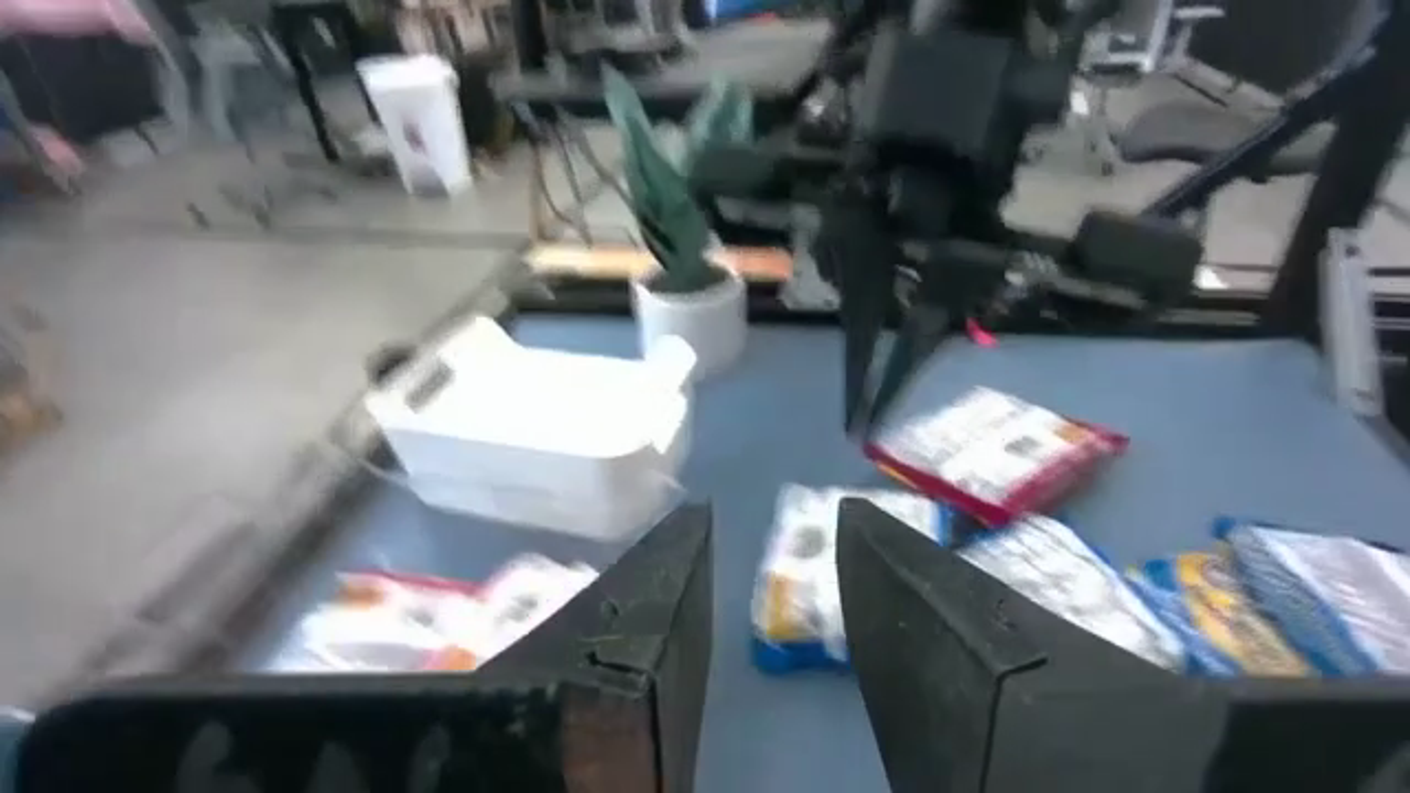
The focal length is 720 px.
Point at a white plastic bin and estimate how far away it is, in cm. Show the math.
Pixel: (408, 80)
Opposite edges: (386, 135), (458, 106)
Apparent span = √((458 - 386)² + (135 - 106)²) = 78 px
Actual span ≈ 41.1 cm
Distance = focal length × actual span / apparent span = 720 × 41.1 / 78 = 379.4 cm
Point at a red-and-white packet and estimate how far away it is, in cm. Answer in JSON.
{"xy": [996, 454], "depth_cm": 46.5}
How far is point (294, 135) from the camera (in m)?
4.107
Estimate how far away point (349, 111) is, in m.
4.047
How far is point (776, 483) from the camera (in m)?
0.511
